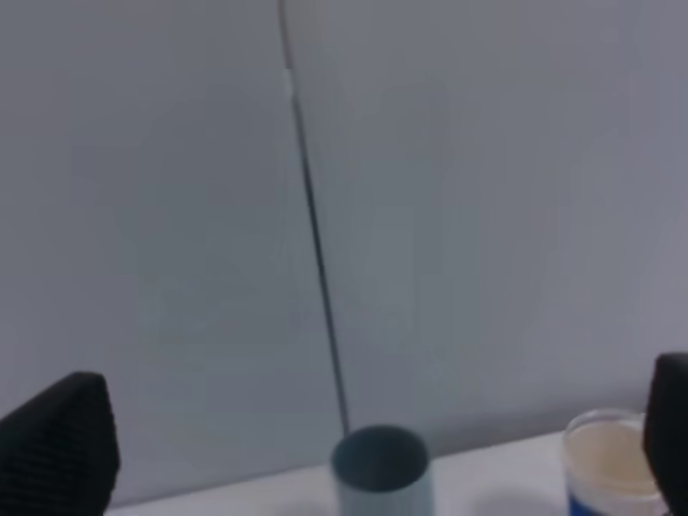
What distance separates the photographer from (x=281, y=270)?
0.533 meters

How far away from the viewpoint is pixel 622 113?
0.529m

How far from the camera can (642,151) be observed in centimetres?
54.4

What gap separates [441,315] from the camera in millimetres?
571

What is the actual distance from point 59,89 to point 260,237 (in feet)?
0.579

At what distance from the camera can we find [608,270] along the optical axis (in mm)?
581

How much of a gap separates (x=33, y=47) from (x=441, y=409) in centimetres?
44.2

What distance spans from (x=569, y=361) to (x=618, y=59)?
0.268 meters

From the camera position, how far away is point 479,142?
519 mm

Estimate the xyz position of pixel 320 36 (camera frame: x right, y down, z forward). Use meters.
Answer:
(-0.016, -0.156, 0.470)

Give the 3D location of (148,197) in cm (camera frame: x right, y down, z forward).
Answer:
(-14.6, -4.3, 49.6)

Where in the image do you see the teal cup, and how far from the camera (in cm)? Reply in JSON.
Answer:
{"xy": [383, 473], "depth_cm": 45.6}

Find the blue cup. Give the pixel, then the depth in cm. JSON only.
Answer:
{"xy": [604, 462], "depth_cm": 41.1}

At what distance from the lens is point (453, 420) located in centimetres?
61.2

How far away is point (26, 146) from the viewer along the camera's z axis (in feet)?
1.545

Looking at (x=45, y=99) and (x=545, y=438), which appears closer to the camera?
(x=45, y=99)

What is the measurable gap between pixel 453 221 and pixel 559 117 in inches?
4.57

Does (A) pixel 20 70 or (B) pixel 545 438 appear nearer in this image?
(A) pixel 20 70
